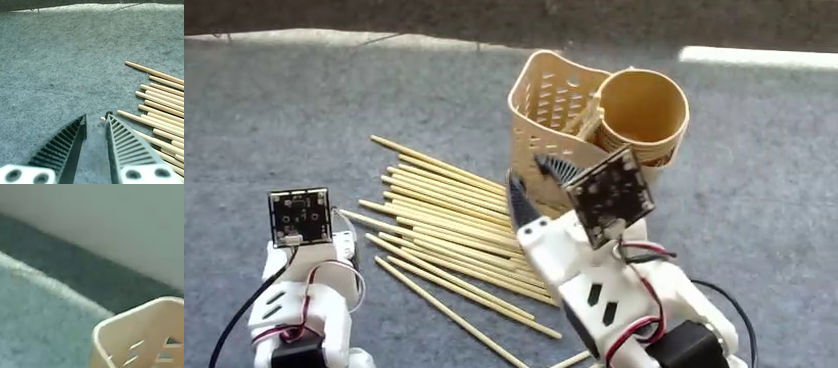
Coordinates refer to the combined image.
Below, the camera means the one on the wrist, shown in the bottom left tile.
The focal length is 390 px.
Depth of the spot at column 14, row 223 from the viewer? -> 58 cm
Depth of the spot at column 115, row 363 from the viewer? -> 25 cm
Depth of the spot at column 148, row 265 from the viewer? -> 54 cm
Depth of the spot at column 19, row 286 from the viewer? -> 47 cm
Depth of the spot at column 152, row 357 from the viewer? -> 27 cm
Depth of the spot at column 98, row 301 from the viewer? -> 48 cm
